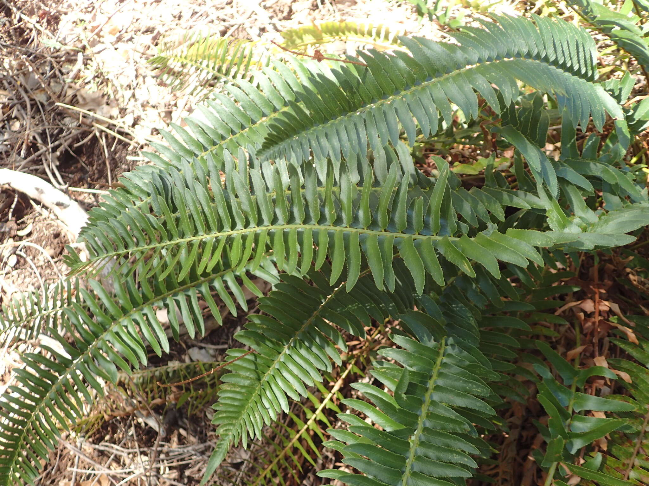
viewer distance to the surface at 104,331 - 74.8 centimeters
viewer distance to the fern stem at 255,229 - 71.2 centimeters
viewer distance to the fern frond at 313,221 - 70.1 centimeters
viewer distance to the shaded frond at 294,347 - 76.9 centimeters
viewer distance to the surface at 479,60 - 70.7 centimeters
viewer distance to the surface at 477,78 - 69.7 centimeters
